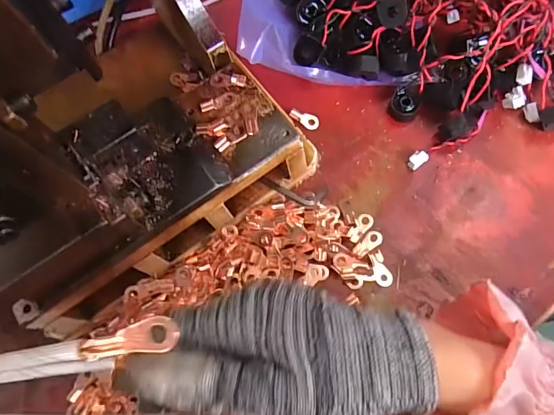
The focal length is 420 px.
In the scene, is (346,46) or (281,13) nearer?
(346,46)

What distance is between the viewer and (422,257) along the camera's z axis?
305 mm

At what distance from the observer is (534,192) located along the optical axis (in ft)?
1.02

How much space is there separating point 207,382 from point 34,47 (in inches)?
5.21

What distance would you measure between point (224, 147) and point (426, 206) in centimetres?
16.0

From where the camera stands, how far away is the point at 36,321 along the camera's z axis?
0.866 feet

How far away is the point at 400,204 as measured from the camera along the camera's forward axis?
321 millimetres

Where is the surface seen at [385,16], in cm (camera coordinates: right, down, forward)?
(8.8, -15.4, 33.3)

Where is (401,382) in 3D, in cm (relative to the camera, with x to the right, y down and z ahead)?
(5.3, 7.4, 17.4)

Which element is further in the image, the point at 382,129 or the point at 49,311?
the point at 382,129

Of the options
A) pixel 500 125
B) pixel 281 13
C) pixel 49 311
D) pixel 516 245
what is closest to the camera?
pixel 49 311

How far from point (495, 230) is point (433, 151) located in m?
0.08

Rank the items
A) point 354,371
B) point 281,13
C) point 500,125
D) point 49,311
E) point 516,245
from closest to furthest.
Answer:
point 354,371 → point 49,311 → point 516,245 → point 500,125 → point 281,13

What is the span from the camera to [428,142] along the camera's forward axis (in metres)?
0.33

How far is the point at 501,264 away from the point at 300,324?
193 millimetres

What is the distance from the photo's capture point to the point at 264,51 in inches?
14.05

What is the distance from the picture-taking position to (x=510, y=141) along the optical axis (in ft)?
1.07

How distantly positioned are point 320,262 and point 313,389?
152 mm

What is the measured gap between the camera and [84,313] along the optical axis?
31.7 cm

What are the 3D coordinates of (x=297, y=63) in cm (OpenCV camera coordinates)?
(1.8, -12.3, 35.7)

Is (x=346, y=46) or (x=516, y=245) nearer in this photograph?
(x=516, y=245)

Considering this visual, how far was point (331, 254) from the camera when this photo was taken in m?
0.31

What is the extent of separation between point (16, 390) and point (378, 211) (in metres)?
0.29
